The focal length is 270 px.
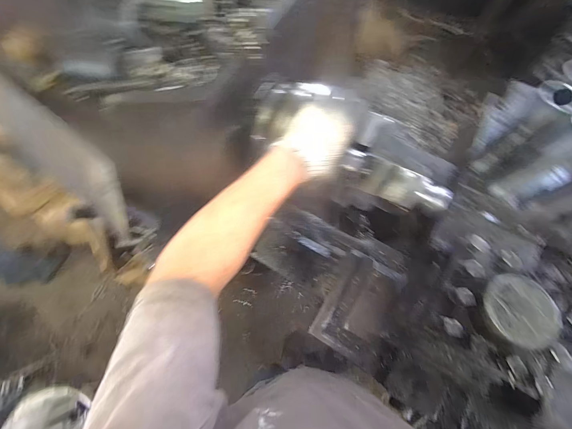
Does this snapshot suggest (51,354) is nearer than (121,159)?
No

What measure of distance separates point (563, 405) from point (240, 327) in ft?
3.85

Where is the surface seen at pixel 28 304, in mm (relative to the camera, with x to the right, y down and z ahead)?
(-1329, 467, 1384)

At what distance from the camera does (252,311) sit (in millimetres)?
1363

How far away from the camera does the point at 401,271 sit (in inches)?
22.94

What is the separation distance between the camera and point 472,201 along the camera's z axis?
0.55 m

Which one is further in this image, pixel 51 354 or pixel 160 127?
pixel 51 354

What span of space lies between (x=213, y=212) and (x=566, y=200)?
62.5 cm

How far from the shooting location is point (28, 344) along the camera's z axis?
4.225 feet

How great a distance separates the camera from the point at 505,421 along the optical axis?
466 millimetres

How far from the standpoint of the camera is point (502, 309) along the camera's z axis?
333 mm

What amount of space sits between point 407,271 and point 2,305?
1.88 metres

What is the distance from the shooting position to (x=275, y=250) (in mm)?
696

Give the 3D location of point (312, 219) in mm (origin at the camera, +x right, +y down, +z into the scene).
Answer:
(62, 13, 637)

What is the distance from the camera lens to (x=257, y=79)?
461 mm

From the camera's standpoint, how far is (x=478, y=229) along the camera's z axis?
551 millimetres

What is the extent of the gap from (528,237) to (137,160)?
0.74 meters

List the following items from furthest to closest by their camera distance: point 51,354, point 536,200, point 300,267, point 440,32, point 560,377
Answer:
point 440,32 > point 51,354 > point 300,267 > point 536,200 > point 560,377

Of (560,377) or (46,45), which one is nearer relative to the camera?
(46,45)

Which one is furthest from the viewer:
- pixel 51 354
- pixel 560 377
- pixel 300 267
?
pixel 51 354

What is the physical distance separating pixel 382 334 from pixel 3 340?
1.75 meters

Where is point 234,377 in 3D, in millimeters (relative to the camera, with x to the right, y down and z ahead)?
(-242, 767, 1259)

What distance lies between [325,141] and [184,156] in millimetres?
213
